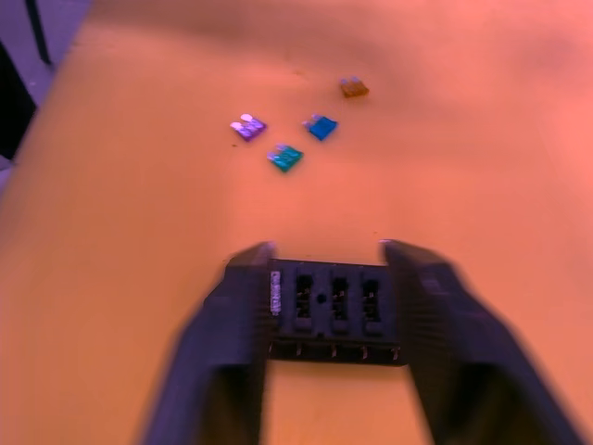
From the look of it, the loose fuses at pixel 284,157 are 227 mm from the camera.
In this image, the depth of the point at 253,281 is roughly 73 mm.
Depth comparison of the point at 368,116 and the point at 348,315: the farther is the point at 368,116.
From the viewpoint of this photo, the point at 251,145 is 231 mm away.
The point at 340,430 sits 158 mm from the camera.
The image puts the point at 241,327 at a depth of 63 mm.
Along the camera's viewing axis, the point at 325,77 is 264 mm out.
